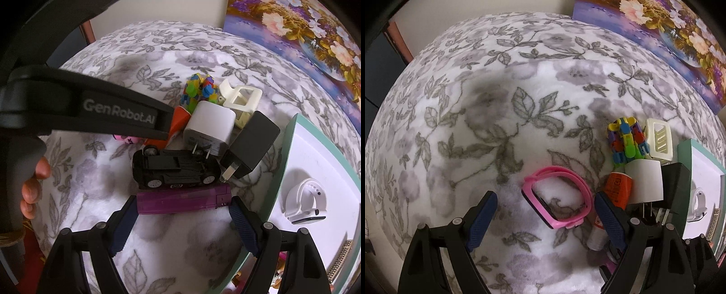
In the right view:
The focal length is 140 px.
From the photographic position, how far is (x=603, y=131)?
142 millimetres

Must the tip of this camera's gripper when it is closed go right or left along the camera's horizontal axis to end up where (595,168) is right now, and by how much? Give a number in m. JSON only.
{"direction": "right", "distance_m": 0.051}

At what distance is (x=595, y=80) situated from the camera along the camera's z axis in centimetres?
16.2

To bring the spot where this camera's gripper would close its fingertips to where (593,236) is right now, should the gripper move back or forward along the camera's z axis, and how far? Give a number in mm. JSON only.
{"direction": "back", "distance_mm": 23}

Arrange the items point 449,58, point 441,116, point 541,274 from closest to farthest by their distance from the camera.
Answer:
point 541,274
point 441,116
point 449,58

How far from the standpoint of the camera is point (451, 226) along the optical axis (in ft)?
0.201

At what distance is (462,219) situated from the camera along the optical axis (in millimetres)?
69

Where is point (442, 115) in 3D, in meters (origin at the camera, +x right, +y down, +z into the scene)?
(-0.141, -0.056, 0.147)

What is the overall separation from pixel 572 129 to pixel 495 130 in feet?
0.271

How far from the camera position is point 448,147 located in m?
0.136

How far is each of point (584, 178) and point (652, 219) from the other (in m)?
0.093

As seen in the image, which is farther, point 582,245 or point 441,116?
point 441,116

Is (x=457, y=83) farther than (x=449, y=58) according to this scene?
No

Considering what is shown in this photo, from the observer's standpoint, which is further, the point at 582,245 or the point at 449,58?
the point at 449,58

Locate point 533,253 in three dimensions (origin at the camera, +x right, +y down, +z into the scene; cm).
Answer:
(-1.1, 9.5, 11.0)

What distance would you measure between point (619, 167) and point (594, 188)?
3.6cm

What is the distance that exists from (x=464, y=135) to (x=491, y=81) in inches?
3.15

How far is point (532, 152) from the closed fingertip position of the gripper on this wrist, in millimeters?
39

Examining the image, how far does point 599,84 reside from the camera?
16.0 centimetres

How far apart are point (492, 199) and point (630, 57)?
324 millimetres

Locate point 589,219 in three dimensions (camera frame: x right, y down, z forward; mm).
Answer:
(42, 61, 119)

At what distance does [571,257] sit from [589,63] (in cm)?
23.7

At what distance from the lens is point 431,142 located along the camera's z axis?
0.138 m

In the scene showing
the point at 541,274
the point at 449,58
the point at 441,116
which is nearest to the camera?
the point at 541,274

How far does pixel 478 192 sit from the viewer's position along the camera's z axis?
0.124m

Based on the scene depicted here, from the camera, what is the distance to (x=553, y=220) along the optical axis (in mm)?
104

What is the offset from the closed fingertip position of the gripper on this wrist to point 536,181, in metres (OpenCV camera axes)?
(-0.007, -0.012, -0.015)
